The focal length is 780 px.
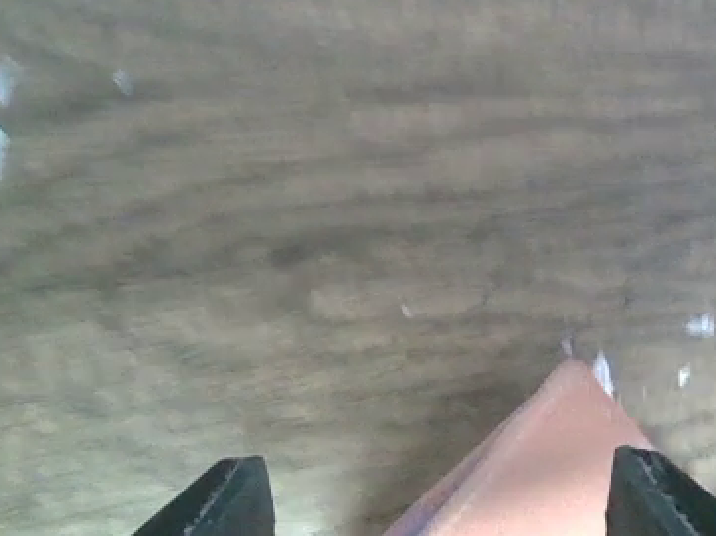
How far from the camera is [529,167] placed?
0.209 m

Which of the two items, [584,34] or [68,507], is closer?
[68,507]

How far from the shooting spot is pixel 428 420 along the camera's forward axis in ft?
0.644

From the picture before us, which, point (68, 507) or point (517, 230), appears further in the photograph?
point (517, 230)

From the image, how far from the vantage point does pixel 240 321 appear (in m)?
0.184

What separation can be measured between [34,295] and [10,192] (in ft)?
0.074

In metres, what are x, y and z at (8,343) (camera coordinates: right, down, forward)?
(-0.072, 0.015, 0.170)

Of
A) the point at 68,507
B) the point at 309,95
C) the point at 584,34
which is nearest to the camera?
the point at 68,507

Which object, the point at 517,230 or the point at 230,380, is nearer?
the point at 230,380

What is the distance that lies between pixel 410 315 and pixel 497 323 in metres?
0.025

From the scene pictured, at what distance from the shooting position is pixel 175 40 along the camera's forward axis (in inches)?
7.22

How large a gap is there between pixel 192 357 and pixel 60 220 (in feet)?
0.135

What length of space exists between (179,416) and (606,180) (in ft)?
0.427

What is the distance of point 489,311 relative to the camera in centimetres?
20.3

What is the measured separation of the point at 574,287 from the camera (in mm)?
211

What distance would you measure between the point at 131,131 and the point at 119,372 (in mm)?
54

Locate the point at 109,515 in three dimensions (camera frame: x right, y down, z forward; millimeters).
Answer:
(-52, 52, 174)

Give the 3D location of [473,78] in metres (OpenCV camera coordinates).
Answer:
(0.031, -0.051, 0.206)

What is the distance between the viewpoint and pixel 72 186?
0.574 feet

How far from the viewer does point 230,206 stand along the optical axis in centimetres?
18.5

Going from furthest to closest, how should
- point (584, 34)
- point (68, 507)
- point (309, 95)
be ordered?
point (584, 34) > point (309, 95) > point (68, 507)

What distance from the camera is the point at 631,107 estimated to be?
0.221 meters
